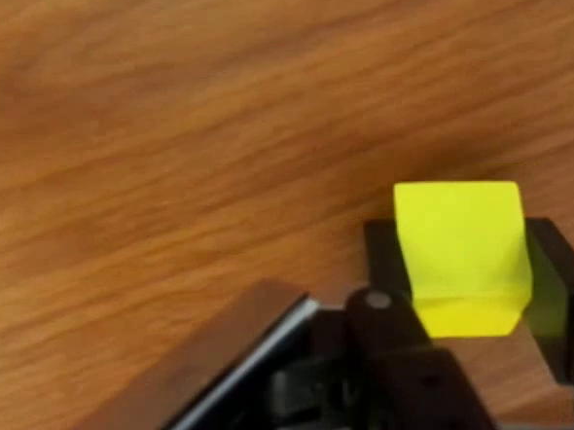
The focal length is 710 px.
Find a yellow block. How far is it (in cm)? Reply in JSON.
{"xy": [465, 247], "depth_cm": 15.7}
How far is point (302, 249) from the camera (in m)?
0.181
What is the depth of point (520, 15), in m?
0.167
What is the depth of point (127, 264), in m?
0.182
